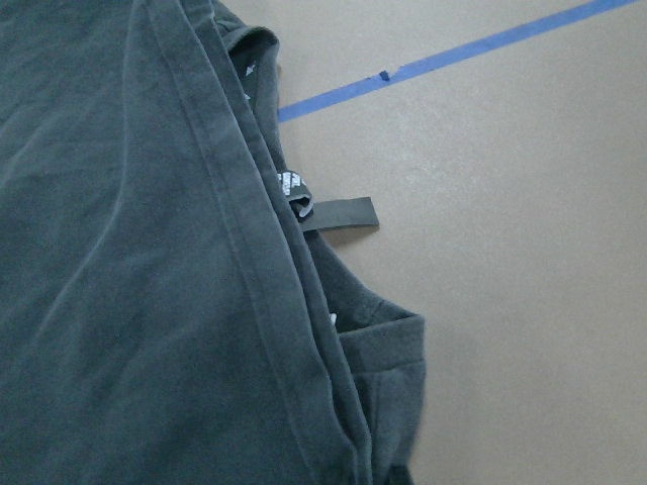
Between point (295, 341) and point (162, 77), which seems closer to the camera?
point (295, 341)

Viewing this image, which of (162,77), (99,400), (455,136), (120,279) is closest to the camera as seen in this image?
(99,400)

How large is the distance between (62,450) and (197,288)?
7.6 centimetres

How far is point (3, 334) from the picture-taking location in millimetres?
199

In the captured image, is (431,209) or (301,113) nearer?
(431,209)

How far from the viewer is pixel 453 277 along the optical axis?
19.0 cm

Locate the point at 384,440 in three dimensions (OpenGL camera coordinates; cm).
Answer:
(2.1, -6.9, -16.3)

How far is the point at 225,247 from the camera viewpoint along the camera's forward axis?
0.646 feet

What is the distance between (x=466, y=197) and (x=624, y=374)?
9.0 cm

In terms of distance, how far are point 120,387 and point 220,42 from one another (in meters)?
0.183

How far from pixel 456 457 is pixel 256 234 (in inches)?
4.40

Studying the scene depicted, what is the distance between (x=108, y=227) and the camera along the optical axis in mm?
211

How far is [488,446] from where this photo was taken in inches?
6.32

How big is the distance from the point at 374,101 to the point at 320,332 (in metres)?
0.129

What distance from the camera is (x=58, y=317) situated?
0.650 feet

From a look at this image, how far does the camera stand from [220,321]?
183 mm

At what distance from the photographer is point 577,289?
180mm

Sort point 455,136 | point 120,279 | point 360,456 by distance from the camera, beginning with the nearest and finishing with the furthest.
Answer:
point 360,456
point 120,279
point 455,136

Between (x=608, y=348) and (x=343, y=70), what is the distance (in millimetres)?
183

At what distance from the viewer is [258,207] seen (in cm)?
20.1

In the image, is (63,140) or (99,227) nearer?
(99,227)

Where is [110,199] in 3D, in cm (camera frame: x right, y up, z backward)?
(-10.2, 2.0, -22.3)

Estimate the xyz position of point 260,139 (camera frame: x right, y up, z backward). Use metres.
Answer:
(-0.031, 0.049, -0.226)
